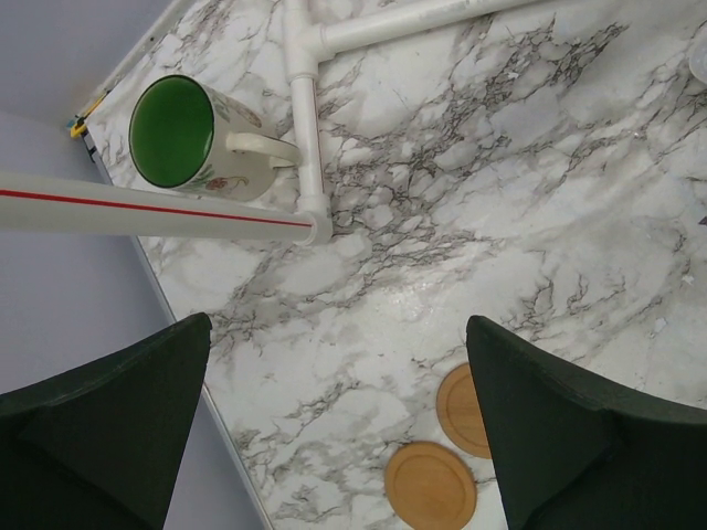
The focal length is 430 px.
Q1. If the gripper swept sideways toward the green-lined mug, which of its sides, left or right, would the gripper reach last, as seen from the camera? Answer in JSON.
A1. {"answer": "left"}

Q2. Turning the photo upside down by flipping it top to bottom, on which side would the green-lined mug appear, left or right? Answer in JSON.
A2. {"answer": "left"}

